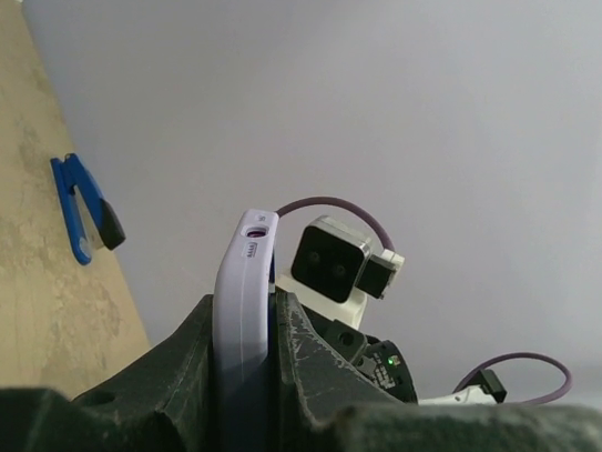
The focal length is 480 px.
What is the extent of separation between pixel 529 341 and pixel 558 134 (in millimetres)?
331

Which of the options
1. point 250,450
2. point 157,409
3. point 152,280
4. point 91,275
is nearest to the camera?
point 157,409

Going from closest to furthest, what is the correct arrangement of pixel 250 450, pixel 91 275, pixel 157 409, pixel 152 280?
pixel 157 409 → pixel 250 450 → pixel 91 275 → pixel 152 280

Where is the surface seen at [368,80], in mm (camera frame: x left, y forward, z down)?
(-108, 773, -234)

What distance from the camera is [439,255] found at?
2.529ft

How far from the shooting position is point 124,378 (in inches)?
3.18

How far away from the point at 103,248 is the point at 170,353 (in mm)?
646

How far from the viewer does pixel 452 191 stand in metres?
0.772

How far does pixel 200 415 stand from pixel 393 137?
733 mm

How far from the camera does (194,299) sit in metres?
0.762

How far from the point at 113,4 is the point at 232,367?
32.93 inches

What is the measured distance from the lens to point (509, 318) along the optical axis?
2.532 ft

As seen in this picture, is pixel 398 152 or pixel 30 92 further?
pixel 398 152

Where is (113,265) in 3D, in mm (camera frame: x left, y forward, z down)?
(280, 697, 60)

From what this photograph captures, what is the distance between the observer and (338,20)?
0.773 metres

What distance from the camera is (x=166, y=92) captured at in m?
0.768

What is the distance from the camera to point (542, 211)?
0.773 m

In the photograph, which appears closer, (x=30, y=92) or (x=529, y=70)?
(x=30, y=92)

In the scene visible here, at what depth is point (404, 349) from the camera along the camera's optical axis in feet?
2.517

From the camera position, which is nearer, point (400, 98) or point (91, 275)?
point (91, 275)

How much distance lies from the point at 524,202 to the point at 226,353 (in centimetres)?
77.1

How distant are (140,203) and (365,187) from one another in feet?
1.198

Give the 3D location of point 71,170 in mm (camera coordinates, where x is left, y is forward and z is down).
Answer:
(305, 616, -73)
